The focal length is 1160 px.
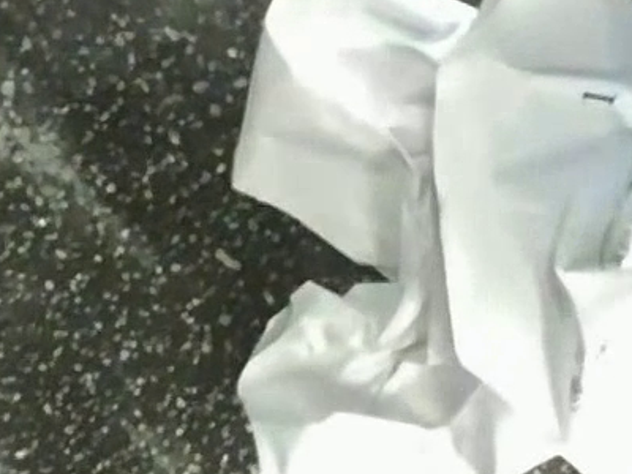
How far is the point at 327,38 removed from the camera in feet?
0.751

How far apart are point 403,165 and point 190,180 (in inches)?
2.32

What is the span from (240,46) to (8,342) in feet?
0.299

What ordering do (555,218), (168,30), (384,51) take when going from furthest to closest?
1. (168,30)
2. (384,51)
3. (555,218)

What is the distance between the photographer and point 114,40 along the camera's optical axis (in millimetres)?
260

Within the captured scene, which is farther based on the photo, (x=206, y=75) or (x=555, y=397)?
(x=206, y=75)

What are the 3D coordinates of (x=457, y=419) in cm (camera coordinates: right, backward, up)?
(2.8, -22.8, -3.6)

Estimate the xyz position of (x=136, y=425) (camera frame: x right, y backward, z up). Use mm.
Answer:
(-45, -284, -47)

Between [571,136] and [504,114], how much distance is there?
13mm

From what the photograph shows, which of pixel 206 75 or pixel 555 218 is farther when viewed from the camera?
pixel 206 75

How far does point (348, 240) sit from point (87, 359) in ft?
0.252

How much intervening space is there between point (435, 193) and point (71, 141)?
92mm

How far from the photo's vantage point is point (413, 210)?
0.227 metres

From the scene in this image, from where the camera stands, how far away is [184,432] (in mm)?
284

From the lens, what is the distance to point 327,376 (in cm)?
24.1

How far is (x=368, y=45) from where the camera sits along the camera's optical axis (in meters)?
0.229

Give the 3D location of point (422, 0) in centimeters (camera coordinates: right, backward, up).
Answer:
(2.1, -23.1, 4.5)

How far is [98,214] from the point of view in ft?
0.887

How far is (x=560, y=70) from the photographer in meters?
0.191

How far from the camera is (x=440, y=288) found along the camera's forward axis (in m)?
0.223

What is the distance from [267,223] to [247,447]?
58 millimetres

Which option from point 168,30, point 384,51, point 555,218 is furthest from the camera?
point 168,30
